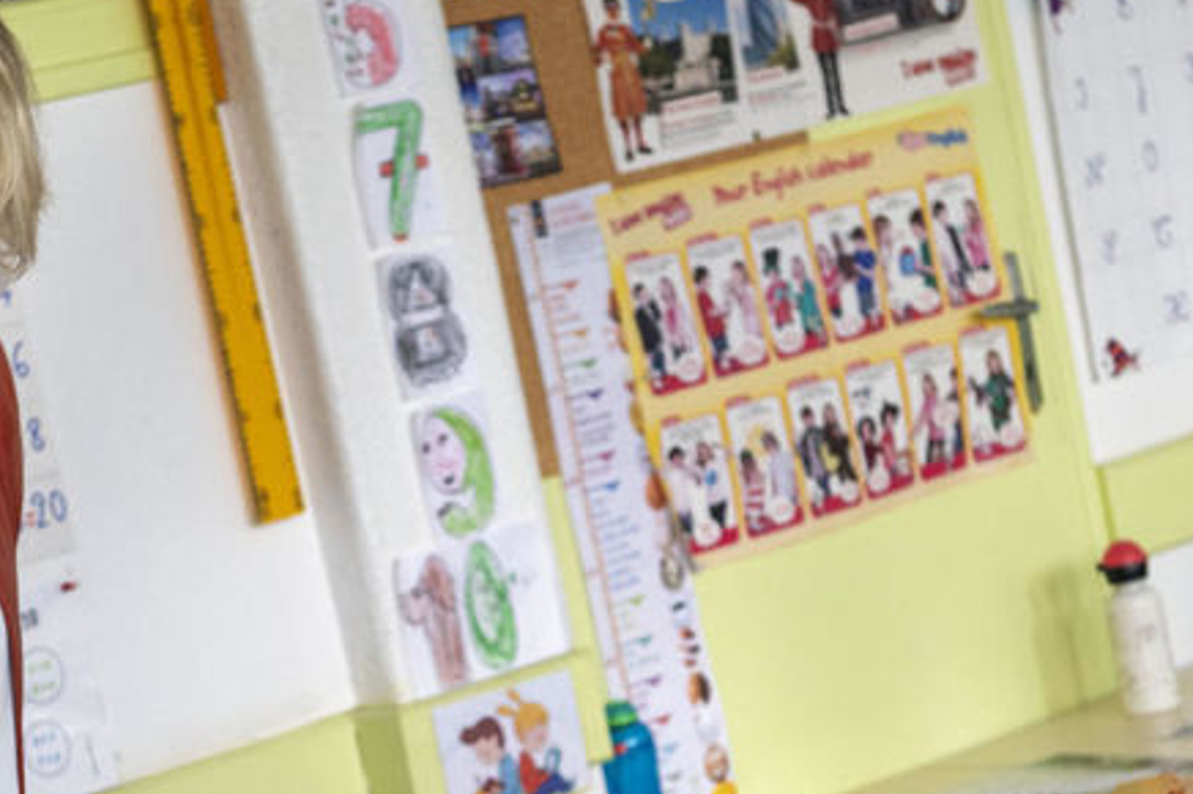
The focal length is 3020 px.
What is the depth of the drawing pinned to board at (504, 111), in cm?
381.8
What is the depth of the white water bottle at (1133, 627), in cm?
421.5
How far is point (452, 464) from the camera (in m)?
3.654
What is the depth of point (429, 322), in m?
3.607
